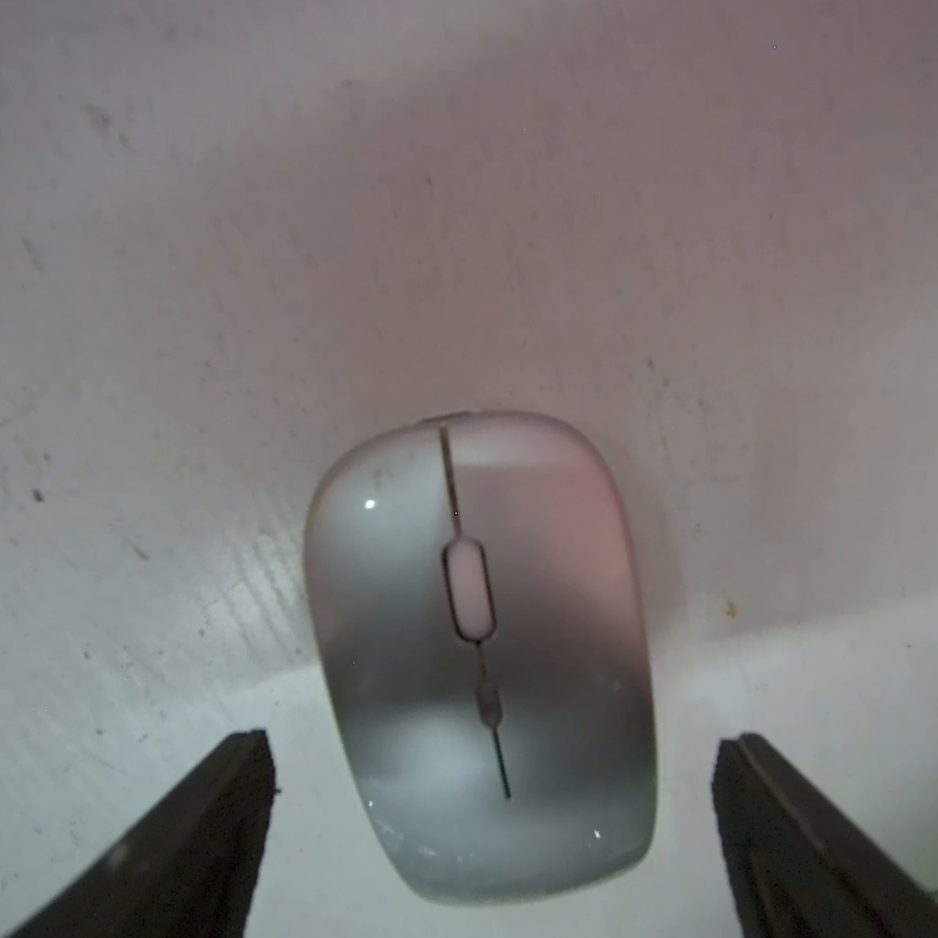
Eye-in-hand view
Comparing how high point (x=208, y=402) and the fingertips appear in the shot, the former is higher.
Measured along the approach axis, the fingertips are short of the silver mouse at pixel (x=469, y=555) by 1 cm.
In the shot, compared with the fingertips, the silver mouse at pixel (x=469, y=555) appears higher.
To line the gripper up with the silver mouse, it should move 1 cm to the left and 3 cm up.
